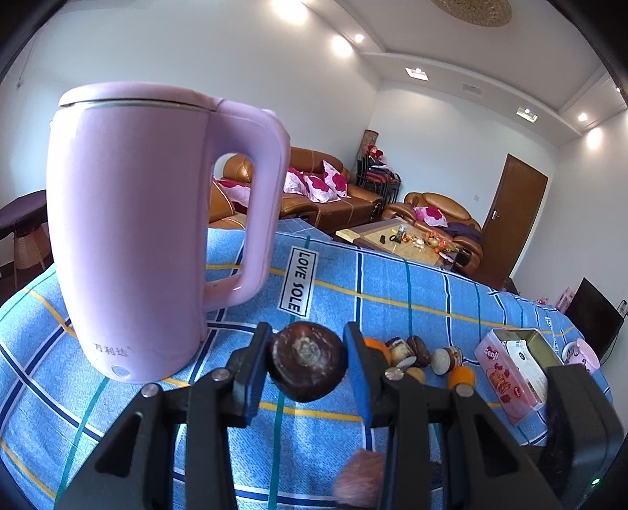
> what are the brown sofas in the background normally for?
They're for people to sit and relax on.
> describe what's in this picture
A black gripper holds a dark round item over a table with a blue plaid cloth, a big lilac handled container and a tissue box, with brown sofas and a coffee table behind.
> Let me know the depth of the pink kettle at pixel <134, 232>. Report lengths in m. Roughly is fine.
approximately 0.1m
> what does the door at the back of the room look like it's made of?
Brown wood, by the look of it
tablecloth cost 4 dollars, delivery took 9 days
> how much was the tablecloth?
The tablecloth cost 4 dollars.
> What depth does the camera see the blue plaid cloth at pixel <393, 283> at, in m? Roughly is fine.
approximately 0.3m
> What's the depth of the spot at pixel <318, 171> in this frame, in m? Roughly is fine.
approximately 2.8m
